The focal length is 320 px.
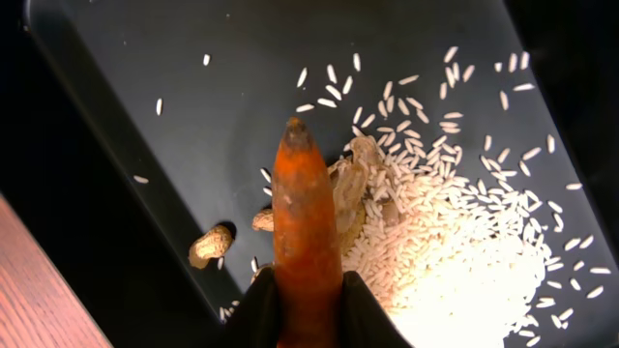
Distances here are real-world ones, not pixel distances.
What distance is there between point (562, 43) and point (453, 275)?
9.2 centimetres

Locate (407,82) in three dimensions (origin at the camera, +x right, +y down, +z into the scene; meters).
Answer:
(0.036, -0.035, 0.118)

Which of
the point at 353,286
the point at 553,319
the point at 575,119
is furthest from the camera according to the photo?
the point at 553,319

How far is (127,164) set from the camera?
141mm

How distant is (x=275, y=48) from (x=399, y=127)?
0.187 ft

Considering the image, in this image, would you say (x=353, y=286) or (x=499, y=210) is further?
(x=499, y=210)

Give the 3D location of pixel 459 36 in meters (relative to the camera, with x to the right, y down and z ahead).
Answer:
(0.054, -0.050, 0.113)

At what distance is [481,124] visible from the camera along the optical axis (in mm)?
117

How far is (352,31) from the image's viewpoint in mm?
117

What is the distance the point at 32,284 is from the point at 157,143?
11.1 cm

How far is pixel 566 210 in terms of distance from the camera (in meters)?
0.120

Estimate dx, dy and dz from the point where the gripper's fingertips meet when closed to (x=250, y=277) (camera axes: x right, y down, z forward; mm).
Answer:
(-27, 14, 50)

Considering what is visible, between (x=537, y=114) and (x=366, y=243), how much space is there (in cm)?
7.9

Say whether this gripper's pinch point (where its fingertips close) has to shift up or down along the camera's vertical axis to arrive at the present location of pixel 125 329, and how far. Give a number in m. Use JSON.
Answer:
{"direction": "down", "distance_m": 0.024}

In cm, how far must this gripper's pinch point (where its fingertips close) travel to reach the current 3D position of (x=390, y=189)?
5.1

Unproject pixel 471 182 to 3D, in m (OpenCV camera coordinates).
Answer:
(0.062, 0.003, 0.122)

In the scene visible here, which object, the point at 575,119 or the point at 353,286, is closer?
the point at 353,286

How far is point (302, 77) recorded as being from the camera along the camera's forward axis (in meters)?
0.123

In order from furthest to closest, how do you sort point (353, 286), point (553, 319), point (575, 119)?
point (553, 319) → point (575, 119) → point (353, 286)

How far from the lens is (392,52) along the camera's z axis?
4.59 inches

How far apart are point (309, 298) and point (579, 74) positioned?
4.46 inches

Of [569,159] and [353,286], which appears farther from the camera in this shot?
[569,159]

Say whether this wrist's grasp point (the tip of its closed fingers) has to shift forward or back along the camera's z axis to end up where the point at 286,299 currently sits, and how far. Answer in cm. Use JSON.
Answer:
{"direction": "back", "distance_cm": 1.8}

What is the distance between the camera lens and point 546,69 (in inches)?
4.28

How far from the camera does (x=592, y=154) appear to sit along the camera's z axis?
11.1cm

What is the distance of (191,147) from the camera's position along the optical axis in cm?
13.6

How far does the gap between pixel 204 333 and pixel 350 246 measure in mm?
85
